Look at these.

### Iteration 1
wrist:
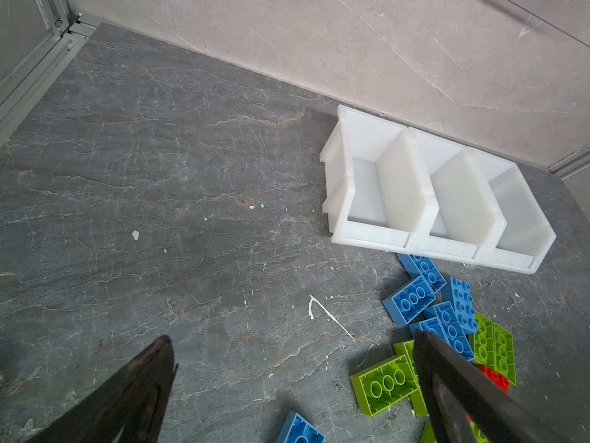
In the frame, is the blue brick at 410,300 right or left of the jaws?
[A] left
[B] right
B

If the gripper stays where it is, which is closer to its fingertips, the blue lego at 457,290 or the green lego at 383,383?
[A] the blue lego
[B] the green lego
B

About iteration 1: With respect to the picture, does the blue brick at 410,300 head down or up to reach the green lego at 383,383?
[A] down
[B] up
A


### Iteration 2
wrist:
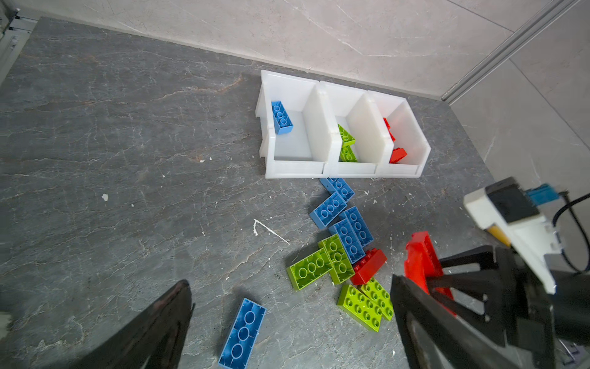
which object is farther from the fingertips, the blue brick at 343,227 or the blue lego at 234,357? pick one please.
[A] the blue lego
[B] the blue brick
B

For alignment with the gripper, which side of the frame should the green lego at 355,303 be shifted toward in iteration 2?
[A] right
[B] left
B

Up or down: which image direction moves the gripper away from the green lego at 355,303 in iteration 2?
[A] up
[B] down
A

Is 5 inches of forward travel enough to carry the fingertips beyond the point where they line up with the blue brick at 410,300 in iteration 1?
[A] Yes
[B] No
B

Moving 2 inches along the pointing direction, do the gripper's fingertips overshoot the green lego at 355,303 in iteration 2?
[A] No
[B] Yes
A

